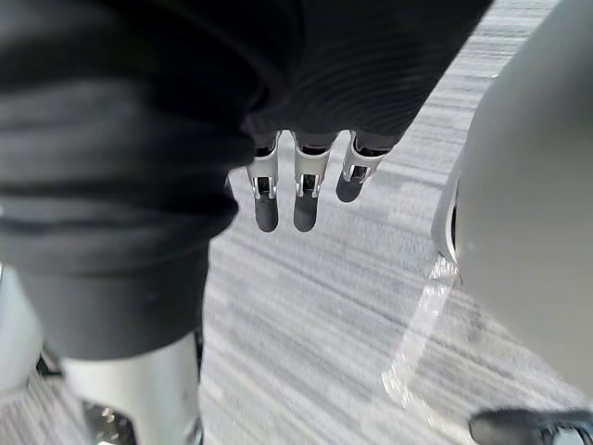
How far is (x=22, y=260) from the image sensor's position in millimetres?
44

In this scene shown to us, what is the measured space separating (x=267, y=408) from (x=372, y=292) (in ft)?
1.19

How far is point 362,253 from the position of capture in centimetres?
56.5

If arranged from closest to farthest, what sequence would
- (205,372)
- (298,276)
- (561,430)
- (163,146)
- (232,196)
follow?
(163,146), (232,196), (561,430), (298,276), (205,372)

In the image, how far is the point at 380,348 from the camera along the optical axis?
528 mm

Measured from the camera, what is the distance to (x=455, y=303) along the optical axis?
47.7cm

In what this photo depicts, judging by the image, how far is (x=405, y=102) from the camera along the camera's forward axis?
0.08m

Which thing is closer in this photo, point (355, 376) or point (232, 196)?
point (232, 196)

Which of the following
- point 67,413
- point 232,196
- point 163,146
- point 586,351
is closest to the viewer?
point 163,146

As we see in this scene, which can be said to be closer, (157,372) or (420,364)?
(157,372)

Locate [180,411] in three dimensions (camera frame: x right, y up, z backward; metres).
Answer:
(-0.023, -0.038, -0.060)

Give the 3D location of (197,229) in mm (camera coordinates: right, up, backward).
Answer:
(-17, 1, -54)

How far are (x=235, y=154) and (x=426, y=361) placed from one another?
55.5 centimetres

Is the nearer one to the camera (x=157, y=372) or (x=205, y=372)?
(x=157, y=372)

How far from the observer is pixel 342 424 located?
21.56 inches

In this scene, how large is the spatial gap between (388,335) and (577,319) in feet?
1.54

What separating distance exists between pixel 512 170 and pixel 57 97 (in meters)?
0.11

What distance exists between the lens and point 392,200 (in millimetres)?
547

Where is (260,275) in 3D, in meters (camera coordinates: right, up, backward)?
(-0.067, -0.104, -0.687)

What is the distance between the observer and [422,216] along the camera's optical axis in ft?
1.70

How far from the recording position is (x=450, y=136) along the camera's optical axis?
1.675 ft

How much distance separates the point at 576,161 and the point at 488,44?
606mm

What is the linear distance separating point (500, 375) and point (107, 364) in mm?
566
